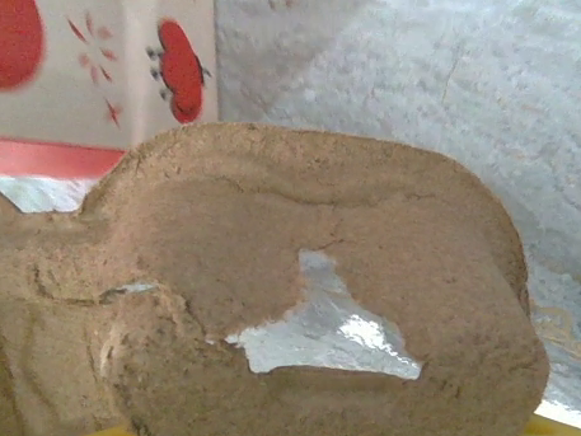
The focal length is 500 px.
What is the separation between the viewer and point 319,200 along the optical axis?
0.262 feet

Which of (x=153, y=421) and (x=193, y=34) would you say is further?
(x=193, y=34)

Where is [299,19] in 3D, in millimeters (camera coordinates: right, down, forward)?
(4, -80, 204)

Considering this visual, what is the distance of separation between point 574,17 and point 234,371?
0.538 feet

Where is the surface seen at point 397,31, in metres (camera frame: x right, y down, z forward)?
(0.040, -0.070, 0.187)

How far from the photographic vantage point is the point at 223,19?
219 mm

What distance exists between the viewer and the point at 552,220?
0.166 meters

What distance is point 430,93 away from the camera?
0.598 feet

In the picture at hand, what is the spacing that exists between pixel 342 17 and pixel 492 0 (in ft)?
0.182

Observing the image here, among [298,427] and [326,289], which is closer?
[298,427]

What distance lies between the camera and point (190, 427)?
2.66 inches

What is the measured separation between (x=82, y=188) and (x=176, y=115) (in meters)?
0.092

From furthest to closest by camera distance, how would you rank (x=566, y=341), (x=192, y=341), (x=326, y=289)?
(x=326, y=289)
(x=566, y=341)
(x=192, y=341)

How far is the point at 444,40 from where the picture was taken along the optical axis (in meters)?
0.179

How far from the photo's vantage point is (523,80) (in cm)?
16.8

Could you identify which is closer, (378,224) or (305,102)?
(378,224)

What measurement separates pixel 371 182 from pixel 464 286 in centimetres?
2.3

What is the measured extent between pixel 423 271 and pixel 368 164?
21mm

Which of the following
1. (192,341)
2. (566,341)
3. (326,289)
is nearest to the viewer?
(192,341)

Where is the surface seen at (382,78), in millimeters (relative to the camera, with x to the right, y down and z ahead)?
(35, -53, 190)

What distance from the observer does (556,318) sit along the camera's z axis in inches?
6.53

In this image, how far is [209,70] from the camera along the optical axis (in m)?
0.218

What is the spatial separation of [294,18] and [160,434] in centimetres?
17.7
